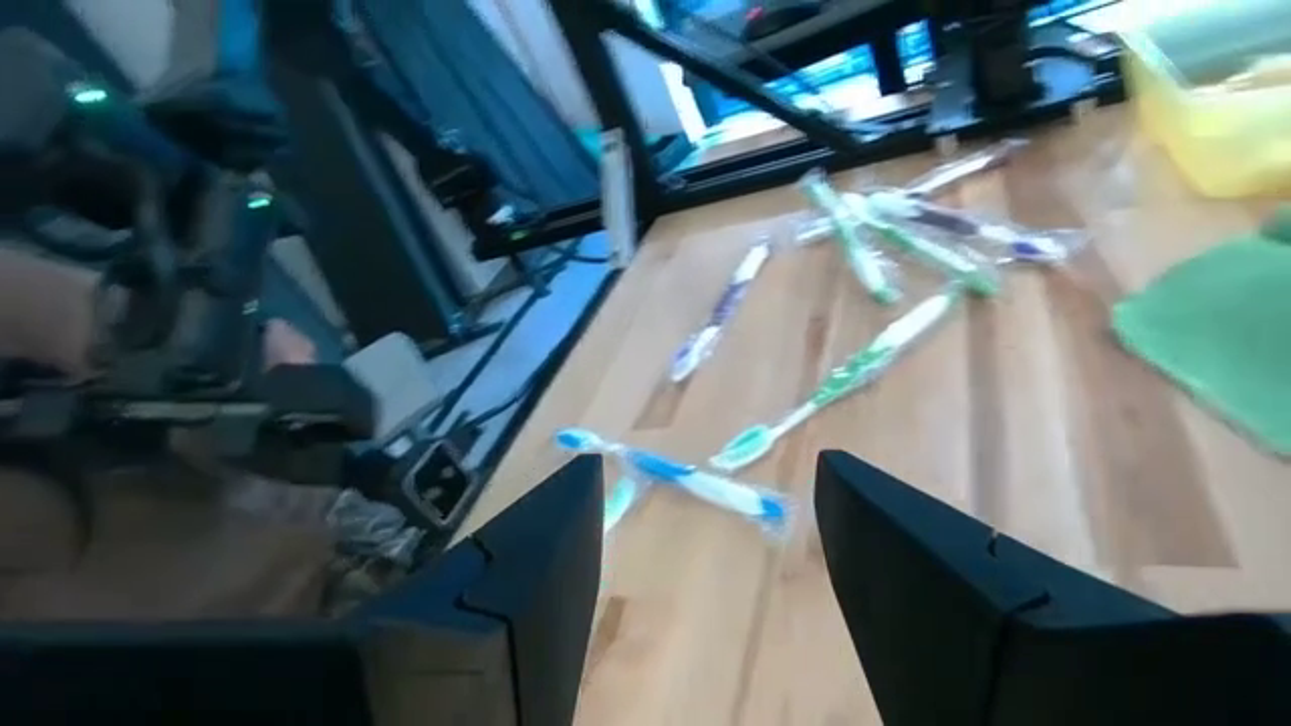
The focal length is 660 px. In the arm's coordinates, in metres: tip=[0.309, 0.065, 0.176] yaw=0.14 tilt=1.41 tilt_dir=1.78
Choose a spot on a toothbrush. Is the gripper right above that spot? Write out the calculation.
Toothbrush: at (868, 364)
Spot straight below the gripper: below the picture
Gap right in the picture ≈ 0.057 m
Gap up in the picture ≈ 0.259 m
Picture right, in the arm's axes = (cos(yaw), sin(yaw)) = (cos(0.14), sin(0.14)) = (0.990, 0.140)
Picture up, in the arm's axes = (-sin(yaw), cos(yaw)) = (-0.140, 0.990)
Move = gap right * picture right + gap up * picture up = 0.057 * (0.990, 0.140) + 0.259 * (-0.140, 0.990) = (0.020, 0.264) m
Target = tip + move = (0.309, 0.065) + (0.020, 0.264) = (0.329, 0.329) m
Distance to move = sqrt(0.020^2 + 0.264^2) = 0.265 m
Lined up (within 0.02 m)? 0.265 >= 0.02, so no
